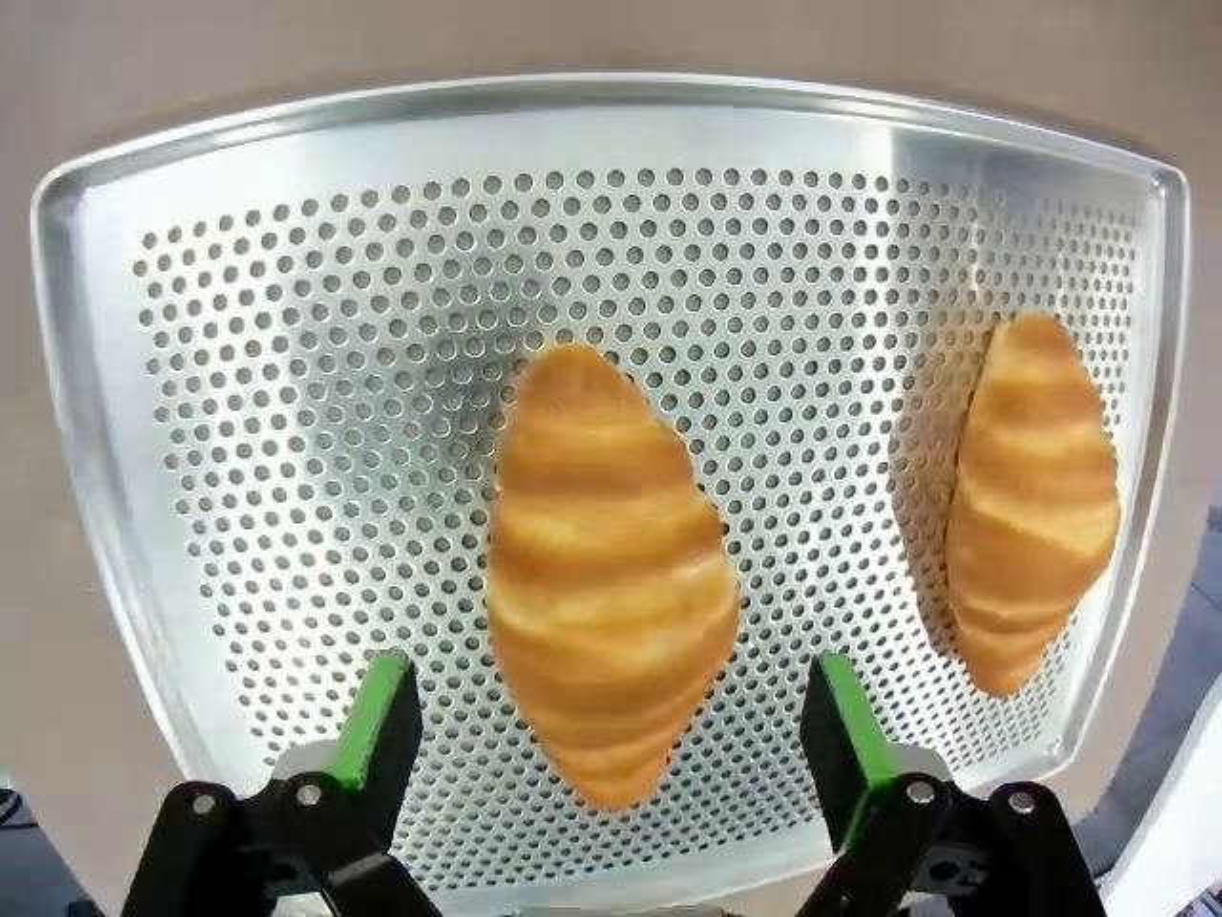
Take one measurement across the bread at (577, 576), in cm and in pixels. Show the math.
Physical size ≈ 6.2 cm
Edge pixels: (489, 576), (734, 576)
Size in the image = 734 − 489 = 245 px
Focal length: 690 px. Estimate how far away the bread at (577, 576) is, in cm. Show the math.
Distance = focal length × physical size / size in the image = 690 × 6.2 / 245 = 17.5 cm
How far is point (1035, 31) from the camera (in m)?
0.176
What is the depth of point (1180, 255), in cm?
20.7
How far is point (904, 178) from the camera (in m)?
0.186
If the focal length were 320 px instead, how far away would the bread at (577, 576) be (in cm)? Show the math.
Distance = focal length × physical size / size in the image = 320 × 6.2 / 245 = 8.1 cm
